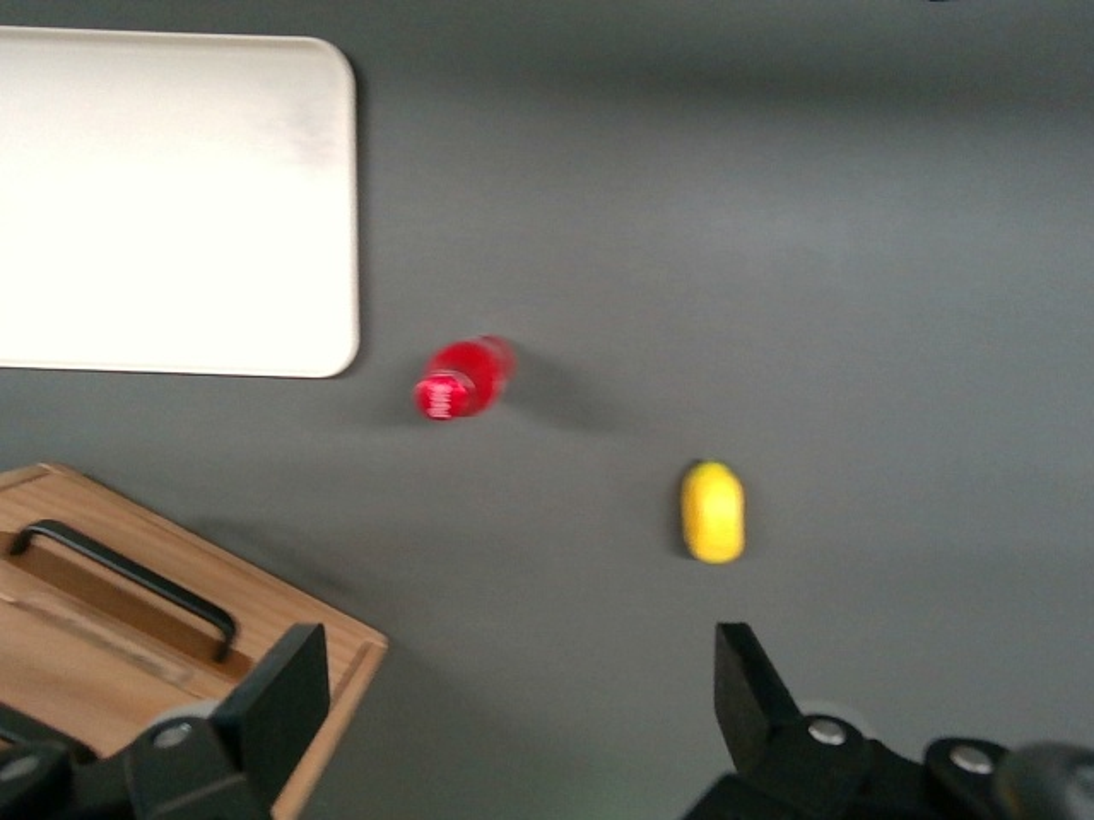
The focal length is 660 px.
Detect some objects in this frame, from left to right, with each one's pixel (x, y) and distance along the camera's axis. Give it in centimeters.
wooden box: [88, 653]; 41.7 cm
white tray: [170, 202]; 53.8 cm
red bottle: [464, 378]; 39.6 cm
yellow capsule-shaped object: [711, 497]; 53.3 cm

